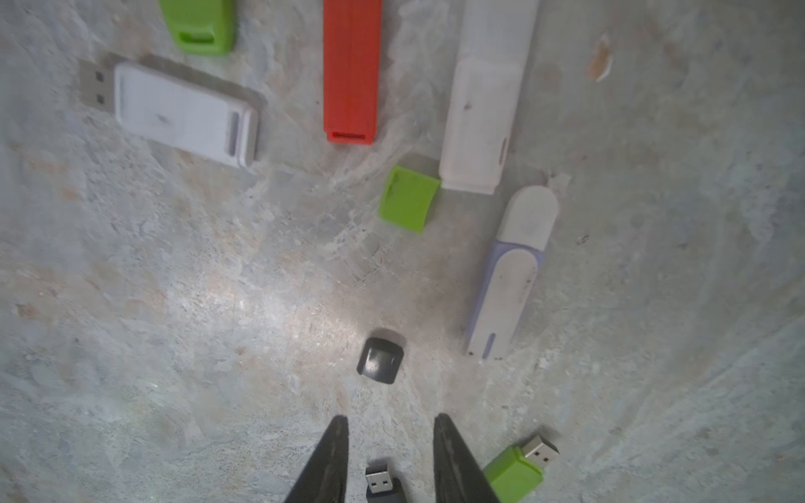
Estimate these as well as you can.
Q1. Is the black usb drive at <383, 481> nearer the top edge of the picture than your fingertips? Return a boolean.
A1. False

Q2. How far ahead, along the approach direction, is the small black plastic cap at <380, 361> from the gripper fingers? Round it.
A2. 3cm

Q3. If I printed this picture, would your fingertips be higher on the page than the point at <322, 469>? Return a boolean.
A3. True

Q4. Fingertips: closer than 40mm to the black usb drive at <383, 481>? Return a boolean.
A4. False

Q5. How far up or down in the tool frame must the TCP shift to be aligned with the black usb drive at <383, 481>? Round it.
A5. Down by 8cm

